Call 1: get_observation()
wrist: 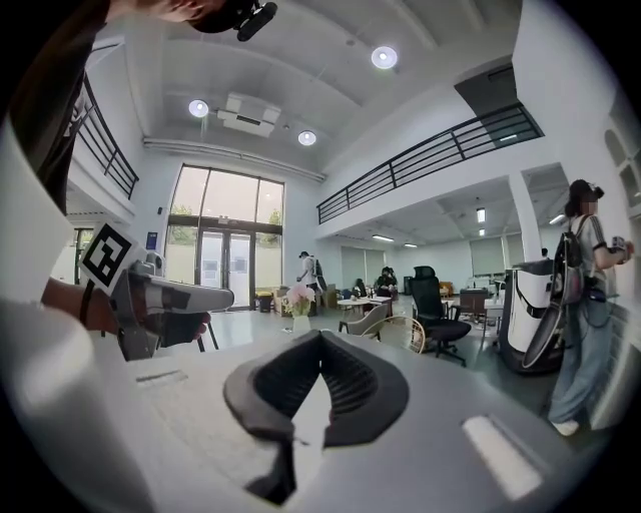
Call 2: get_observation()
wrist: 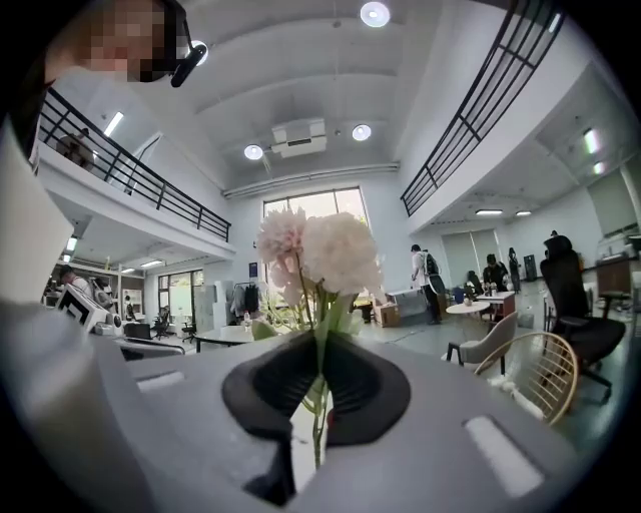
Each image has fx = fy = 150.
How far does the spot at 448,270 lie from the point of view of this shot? From where the picture was taken, the spot at 448,270 is about 3.97 metres away.
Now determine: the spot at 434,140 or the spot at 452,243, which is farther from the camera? Between the spot at 434,140 and the spot at 452,243, the one lying at greater depth is the spot at 452,243.
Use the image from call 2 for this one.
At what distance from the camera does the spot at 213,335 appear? Along the camera's viewing axis, the spot at 213,335 is 1.42 metres out.
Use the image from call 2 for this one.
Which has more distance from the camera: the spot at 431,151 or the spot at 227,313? Between the spot at 227,313 and the spot at 431,151, the object deeper in the scene is the spot at 227,313.
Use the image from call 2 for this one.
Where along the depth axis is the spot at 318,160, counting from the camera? The image puts the spot at 318,160 at a depth of 4.80 metres.
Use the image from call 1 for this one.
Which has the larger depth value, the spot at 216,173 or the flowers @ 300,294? From the camera's viewpoint, the farther of the spot at 216,173 and the flowers @ 300,294 is the spot at 216,173.
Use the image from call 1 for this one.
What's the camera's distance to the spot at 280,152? The estimated depth of the spot at 280,152 from the camera is 4.65 metres.
